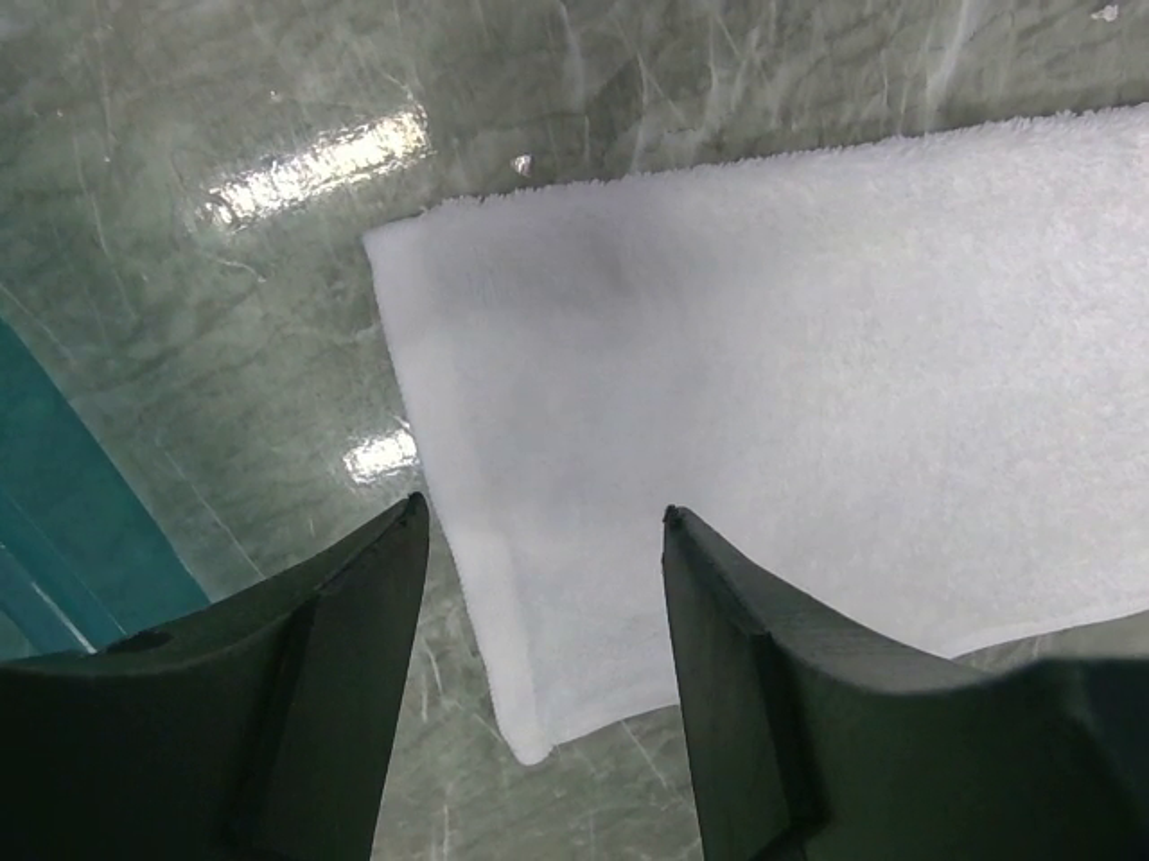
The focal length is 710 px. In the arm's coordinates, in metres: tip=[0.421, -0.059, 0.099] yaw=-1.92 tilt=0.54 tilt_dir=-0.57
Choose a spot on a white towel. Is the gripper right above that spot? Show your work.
White towel: pixel (868, 354)
Where the gripper would land: (520, 397)
Offset right in the image ≈ 0.117 m
Offset up in the image ≈ 0.013 m
Image right, in the arm's axes = (cos(yaw), sin(yaw)) = (cos(-1.92), sin(-1.92)) = (-0.342, -0.940)
Image up, in the arm's axes = (-sin(yaw), cos(yaw)) = (0.940, -0.342)
Move = offset right × image right + offset up × image up = 0.117 × (-0.342, -0.940) + 0.013 × (0.940, -0.342) = (-0.028, -0.114) m
Target = tip + move = (0.421, -0.059) + (-0.028, -0.114) = (0.393, -0.173) m
Length of the move = √((-0.028)² + (-0.114)²) = 0.117 m
Lined up (within 0.02 m)? 0.117 ≥ 0.02, so no
